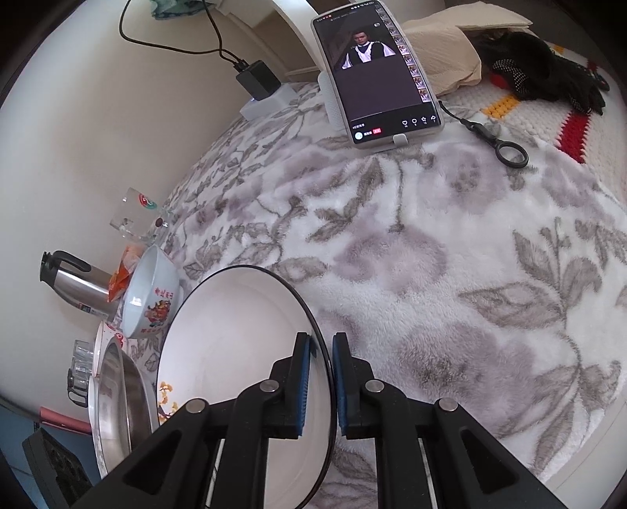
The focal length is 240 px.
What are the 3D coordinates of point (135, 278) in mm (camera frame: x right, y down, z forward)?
(-242, 3, 253)

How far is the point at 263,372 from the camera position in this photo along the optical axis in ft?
0.48

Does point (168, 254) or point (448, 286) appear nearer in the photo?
point (448, 286)

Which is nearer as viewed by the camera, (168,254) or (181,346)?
(181,346)

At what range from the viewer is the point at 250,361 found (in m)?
0.15

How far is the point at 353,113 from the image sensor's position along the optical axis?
0.510 ft

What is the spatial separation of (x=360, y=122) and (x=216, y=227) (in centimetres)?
19.0

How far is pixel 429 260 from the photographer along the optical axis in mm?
119

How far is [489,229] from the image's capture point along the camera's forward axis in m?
0.10

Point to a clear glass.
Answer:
[137,215]

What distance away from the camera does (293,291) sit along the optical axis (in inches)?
5.07

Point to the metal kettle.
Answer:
(75, 282)

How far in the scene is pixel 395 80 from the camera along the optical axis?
131 millimetres

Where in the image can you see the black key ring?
(510, 152)

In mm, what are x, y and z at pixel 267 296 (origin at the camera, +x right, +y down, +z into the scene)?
(-32, 13, 151)

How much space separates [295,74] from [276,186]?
0.40 meters

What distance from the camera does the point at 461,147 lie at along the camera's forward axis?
0.13m

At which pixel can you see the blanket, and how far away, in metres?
[431,274], 0.115 metres

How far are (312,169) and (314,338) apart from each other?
0.499ft

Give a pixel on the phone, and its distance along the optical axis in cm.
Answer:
(376, 74), 13.5 cm

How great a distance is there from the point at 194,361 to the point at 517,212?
26.1 centimetres
